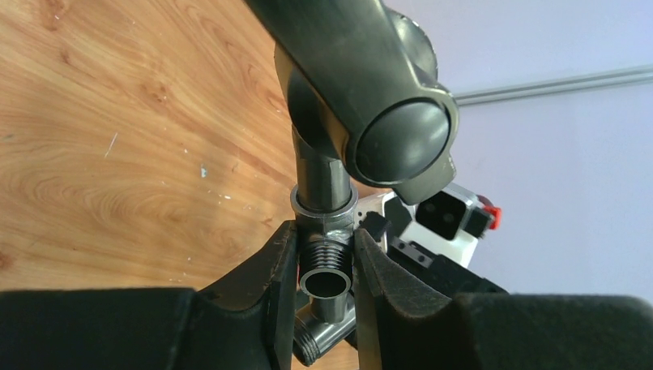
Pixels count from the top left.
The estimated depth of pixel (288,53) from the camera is 7.6 cm.
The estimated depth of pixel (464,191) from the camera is 29.2 cm.
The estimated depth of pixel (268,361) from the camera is 7.6 cm.
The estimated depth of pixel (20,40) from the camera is 22.5 cm.
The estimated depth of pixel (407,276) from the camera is 9.3 cm.
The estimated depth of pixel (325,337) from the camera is 17.2 cm.
